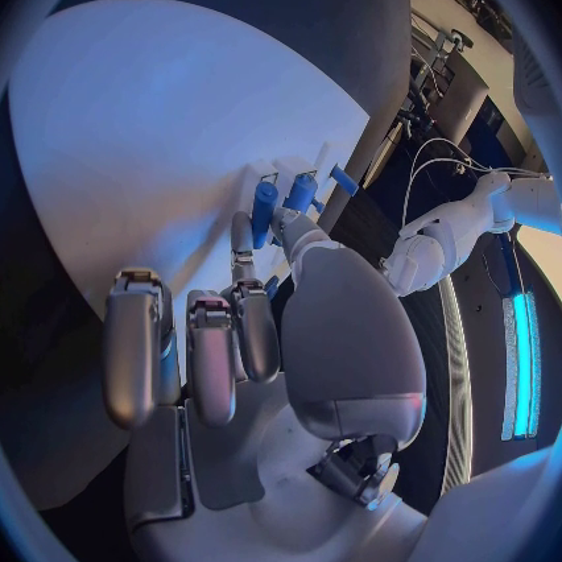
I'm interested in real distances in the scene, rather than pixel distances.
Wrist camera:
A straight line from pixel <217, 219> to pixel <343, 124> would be 7.2 inches long.
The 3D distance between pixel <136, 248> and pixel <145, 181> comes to 1.2 inches.
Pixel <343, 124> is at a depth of 7.1 inches.
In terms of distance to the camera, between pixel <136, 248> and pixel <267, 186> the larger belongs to pixel <267, 186>.
